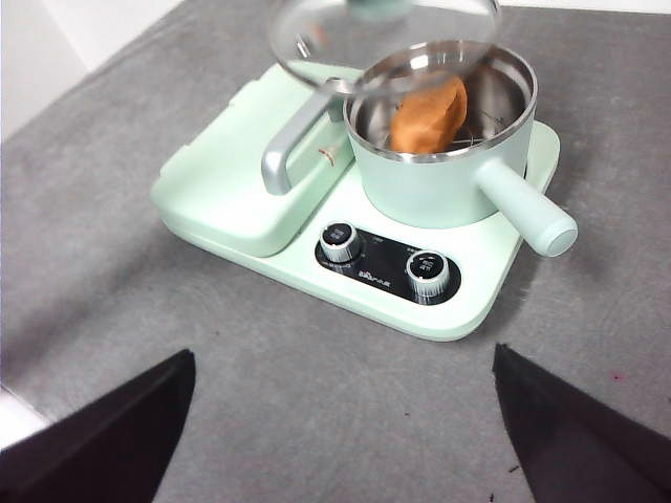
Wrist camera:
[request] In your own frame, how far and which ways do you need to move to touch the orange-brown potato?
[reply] 6.9 cm to the right, 3.0 cm up, 30.4 cm forward.
